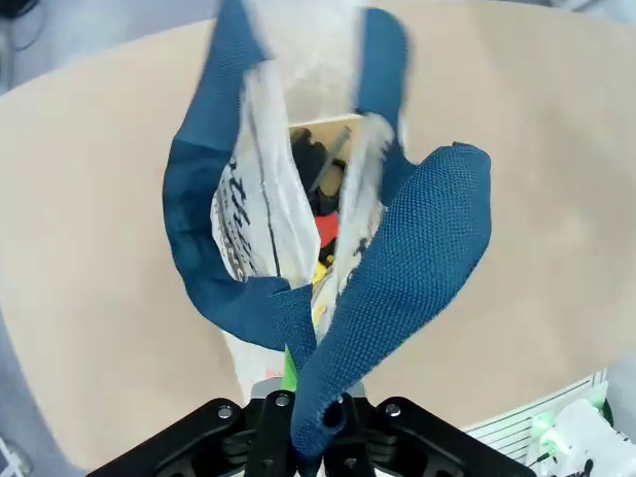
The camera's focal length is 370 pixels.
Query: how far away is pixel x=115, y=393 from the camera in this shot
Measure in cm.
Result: 43.1
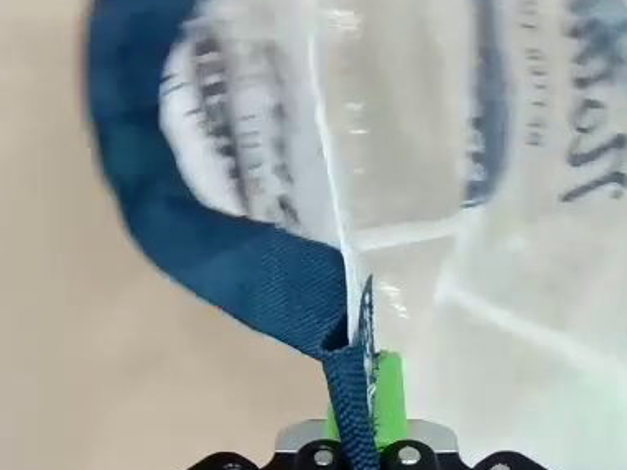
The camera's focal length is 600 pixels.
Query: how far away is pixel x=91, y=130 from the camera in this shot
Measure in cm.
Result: 34.1
